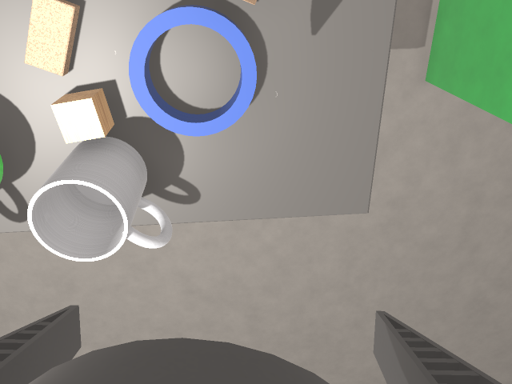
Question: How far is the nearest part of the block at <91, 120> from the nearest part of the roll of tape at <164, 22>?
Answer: 30 mm

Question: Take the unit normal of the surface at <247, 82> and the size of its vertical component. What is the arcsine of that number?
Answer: 90°

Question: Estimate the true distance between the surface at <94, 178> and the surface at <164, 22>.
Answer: 126 mm

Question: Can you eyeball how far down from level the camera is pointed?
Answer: 62°

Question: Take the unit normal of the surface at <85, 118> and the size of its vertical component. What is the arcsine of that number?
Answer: 90°

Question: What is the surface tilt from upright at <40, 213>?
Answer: 0°

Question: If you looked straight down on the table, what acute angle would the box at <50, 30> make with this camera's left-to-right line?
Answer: 68°

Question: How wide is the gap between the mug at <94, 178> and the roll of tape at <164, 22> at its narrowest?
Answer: 41 mm

